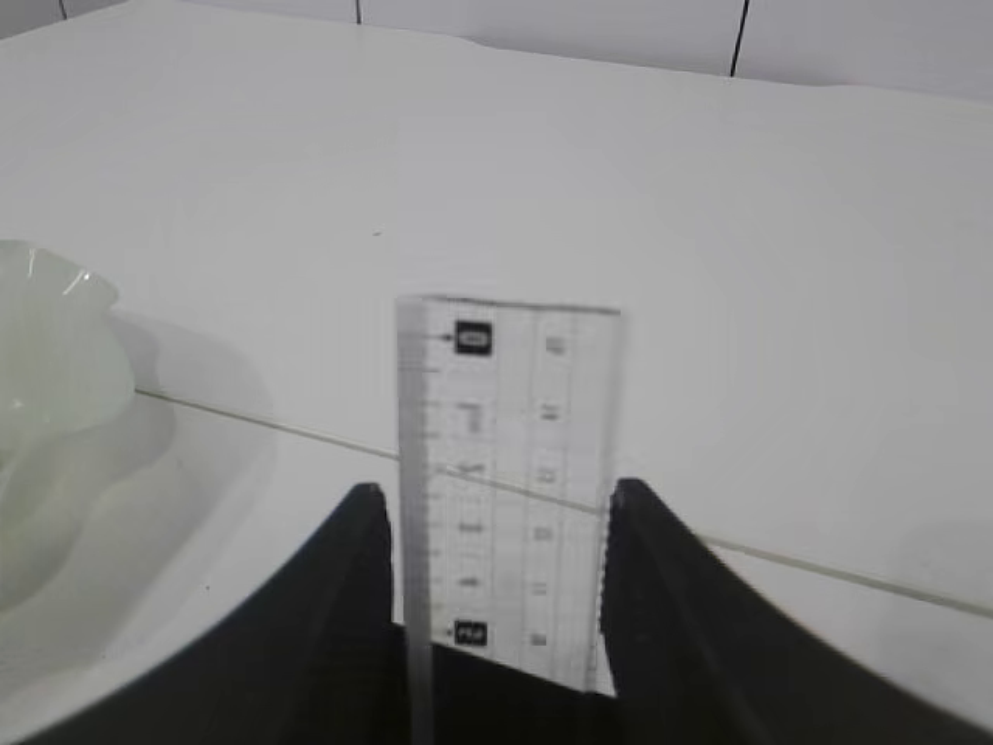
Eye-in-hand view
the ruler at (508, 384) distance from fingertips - 26 mm
